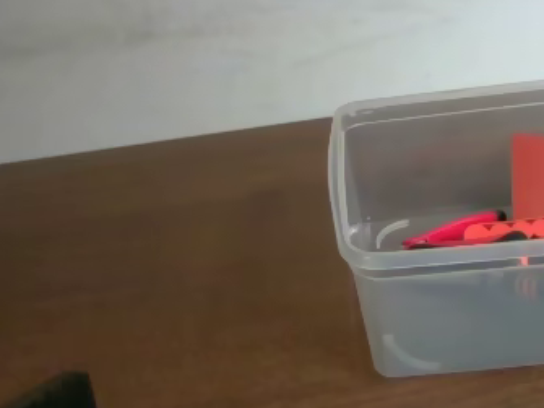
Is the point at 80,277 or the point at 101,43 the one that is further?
the point at 101,43

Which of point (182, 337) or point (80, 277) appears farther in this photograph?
point (80, 277)

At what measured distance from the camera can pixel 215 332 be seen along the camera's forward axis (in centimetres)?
35.5

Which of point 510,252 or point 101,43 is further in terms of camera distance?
point 101,43

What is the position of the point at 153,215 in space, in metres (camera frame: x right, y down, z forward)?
(-0.106, 0.011, 0.504)

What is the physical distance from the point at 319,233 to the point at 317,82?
9.43 inches

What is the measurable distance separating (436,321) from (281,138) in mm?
362

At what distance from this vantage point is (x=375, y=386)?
29.2cm

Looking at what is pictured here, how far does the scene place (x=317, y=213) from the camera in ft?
1.483

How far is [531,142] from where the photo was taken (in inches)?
14.35

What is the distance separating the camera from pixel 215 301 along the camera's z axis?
383 millimetres

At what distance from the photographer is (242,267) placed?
410 millimetres

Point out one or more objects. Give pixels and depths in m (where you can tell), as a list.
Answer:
- pale wall (153, 13): 0.573 m
- container (364, 241)

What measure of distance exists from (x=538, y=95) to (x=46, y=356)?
381 millimetres

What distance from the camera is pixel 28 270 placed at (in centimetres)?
46.3

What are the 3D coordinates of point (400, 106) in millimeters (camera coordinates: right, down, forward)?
(92, -69, 368)

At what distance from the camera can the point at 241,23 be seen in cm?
57.3

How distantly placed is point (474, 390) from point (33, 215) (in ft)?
1.455
